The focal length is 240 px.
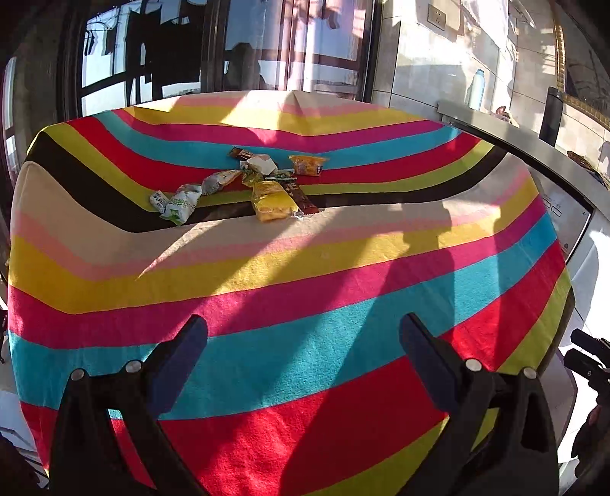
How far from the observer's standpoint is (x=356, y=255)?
263 millimetres

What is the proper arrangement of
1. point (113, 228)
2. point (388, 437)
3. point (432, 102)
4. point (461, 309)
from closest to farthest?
point (388, 437) < point (461, 309) < point (113, 228) < point (432, 102)

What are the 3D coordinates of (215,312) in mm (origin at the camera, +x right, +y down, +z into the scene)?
(-75, 52, 187)

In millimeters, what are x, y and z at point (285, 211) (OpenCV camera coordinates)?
(-23, -51, 294)

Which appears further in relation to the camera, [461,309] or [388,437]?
[461,309]

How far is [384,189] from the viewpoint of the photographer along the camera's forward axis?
0.433 m

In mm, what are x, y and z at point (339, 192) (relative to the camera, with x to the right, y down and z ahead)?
(63, -104, 401)

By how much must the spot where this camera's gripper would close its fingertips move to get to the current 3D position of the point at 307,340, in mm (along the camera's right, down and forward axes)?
(3, 35, 45)

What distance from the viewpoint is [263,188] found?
11.83 inches

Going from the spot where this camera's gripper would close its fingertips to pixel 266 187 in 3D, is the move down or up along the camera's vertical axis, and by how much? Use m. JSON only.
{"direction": "up", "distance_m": 0.119}

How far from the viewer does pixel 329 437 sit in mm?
116

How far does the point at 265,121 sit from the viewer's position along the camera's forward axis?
1.445 ft

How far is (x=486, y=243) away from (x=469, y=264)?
0.107 meters

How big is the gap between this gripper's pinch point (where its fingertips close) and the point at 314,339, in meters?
0.058

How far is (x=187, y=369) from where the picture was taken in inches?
3.20

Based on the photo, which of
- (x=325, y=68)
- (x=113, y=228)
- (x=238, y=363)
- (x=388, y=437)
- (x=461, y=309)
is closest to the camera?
(x=388, y=437)

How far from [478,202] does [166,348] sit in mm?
579

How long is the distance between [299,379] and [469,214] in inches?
17.78

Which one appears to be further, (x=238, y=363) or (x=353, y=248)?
(x=353, y=248)

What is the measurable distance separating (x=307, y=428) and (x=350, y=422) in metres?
0.030

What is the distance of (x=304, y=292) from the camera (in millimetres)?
215

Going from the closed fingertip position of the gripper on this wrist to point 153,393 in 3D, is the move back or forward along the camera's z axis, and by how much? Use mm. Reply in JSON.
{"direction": "back", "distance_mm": 76}

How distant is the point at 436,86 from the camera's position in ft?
1.928

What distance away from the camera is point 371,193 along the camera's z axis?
0.410 m

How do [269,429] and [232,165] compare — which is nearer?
[269,429]

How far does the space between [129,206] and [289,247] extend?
0.759 feet
